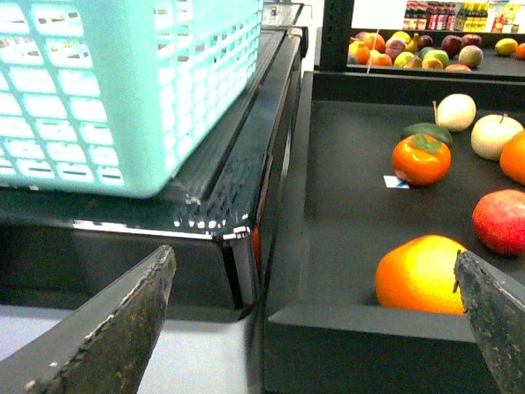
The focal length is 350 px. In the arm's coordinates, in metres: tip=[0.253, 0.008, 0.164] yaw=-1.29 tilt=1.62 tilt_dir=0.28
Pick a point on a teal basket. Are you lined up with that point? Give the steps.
Teal basket: at (133, 77)
Spot straight below the gripper: (304, 353)
Gap right in the image ≈ -0.075 m
Gap up in the image ≈ 0.079 m
Image right, in the arm's axes = (cos(yaw), sin(yaw)) = (cos(-1.29), sin(-1.29)) = (0.277, -0.961)
Image up, in the arm's axes = (-sin(yaw), cos(yaw)) = (0.961, 0.277)
Move = gap right · image right + gap up · image up = -0.075 · (0.277, -0.961) + 0.079 · (0.961, 0.277) = (0.055, 0.094) m
New position = tip + move = (0.253, 0.008) + (0.055, 0.094) = (0.308, 0.102) m
Length of the move = √(0.055² + 0.094²) = 0.109 m
Lined up (within 0.02 m)? 0.109 ≥ 0.02, so no
